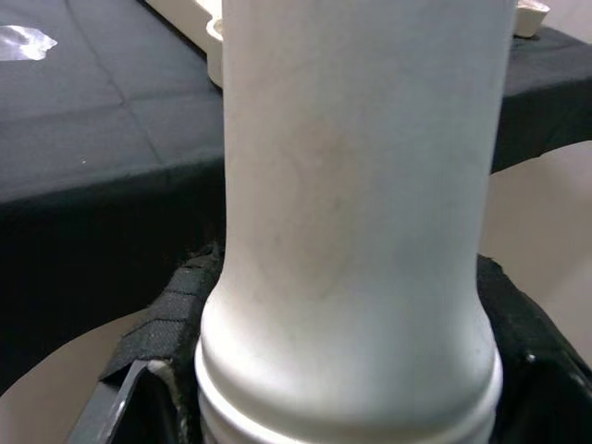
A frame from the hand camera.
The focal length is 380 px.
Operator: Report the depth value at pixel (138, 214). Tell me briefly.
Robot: Pixel (138, 214) sits about 18 cm away.
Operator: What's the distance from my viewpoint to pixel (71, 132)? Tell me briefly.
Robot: Roughly 18 cm.
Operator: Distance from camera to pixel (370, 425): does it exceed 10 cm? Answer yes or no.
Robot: no
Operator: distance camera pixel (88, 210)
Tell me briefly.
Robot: About 17 cm from the camera.
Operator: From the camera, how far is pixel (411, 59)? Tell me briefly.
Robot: It's 5 cm away.
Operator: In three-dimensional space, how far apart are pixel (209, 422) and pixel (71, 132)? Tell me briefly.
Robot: Roughly 17 cm.
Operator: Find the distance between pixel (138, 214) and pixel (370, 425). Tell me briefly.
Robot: About 16 cm apart.
